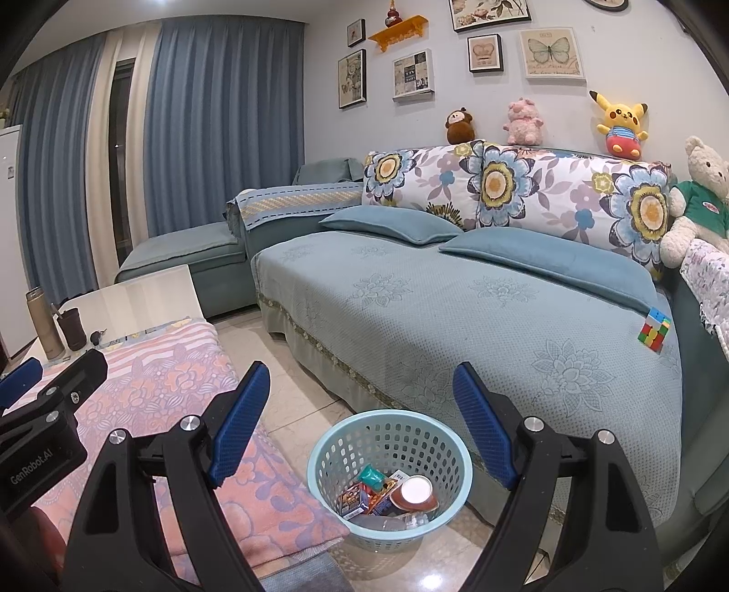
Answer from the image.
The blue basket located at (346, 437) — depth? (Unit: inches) I'd say 19.2 inches.
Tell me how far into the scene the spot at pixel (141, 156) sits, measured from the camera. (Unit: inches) 59.6 inches from the camera.
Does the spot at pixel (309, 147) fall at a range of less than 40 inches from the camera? nope
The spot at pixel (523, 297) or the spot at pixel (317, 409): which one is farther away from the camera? Probably the spot at pixel (317, 409).
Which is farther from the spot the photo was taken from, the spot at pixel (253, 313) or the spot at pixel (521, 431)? It would be the spot at pixel (253, 313).
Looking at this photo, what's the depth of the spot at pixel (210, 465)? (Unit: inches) The depth is 2.4 inches.
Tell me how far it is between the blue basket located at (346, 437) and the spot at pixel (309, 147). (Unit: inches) 97.5 inches
